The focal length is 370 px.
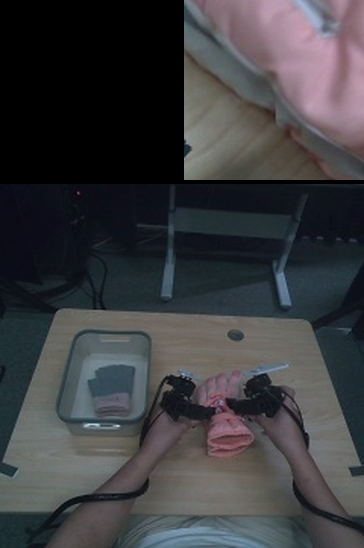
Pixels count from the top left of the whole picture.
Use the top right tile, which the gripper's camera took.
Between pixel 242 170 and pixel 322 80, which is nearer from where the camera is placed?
pixel 322 80

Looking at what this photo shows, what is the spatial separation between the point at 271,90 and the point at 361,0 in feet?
0.131

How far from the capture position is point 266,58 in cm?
10.3

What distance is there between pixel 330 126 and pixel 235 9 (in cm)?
4.2

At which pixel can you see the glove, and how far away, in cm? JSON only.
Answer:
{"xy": [344, 4], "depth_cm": 10.1}

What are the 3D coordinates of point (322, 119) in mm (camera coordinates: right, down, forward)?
(13, 8, 98)

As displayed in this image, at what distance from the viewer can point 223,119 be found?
0.133 meters

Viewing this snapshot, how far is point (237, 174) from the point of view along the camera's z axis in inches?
5.03

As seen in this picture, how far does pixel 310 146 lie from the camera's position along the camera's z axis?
11.8cm

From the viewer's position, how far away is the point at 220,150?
0.129 meters

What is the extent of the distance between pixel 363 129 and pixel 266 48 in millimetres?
34

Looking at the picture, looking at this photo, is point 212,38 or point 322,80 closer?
point 322,80

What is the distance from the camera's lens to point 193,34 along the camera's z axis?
0.122 metres

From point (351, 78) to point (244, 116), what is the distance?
5.2 centimetres

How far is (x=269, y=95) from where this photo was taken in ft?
0.397

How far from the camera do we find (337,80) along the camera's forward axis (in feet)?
0.321

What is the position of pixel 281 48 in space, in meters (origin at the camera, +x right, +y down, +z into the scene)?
(0.002, -0.011, 0.101)
